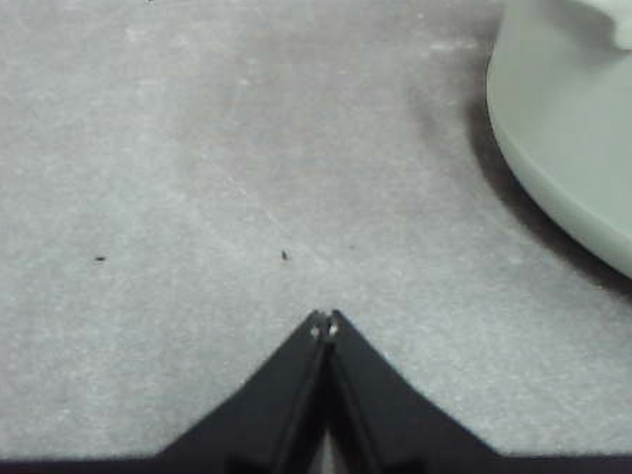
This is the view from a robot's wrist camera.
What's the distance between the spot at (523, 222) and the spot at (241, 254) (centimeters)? About 12.4 cm.
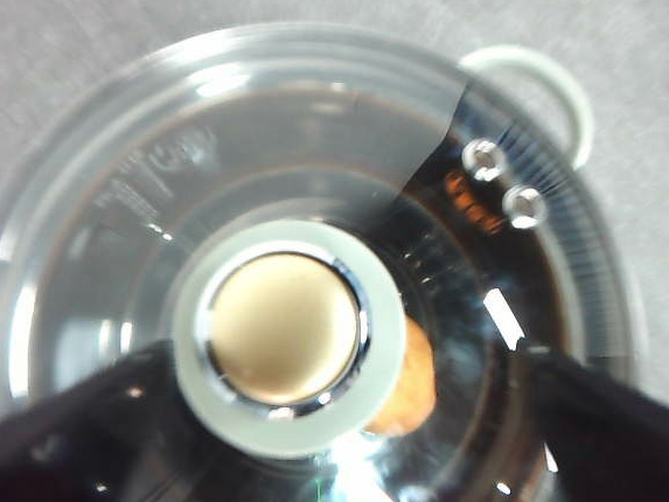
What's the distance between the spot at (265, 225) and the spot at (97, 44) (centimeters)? About 29.7 cm.
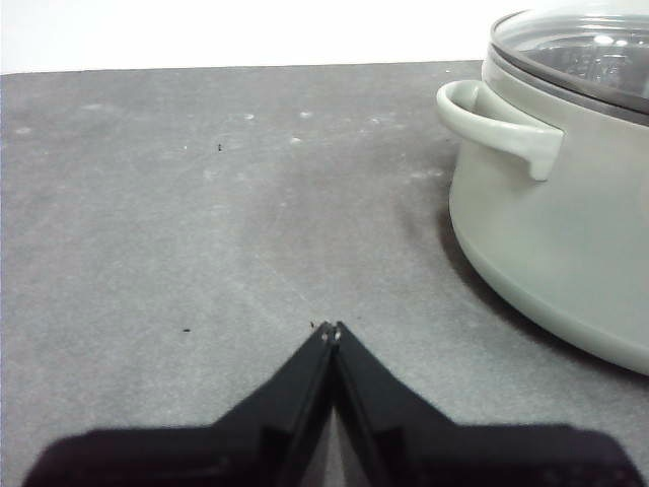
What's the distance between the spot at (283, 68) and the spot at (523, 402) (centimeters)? About 58.3 cm.
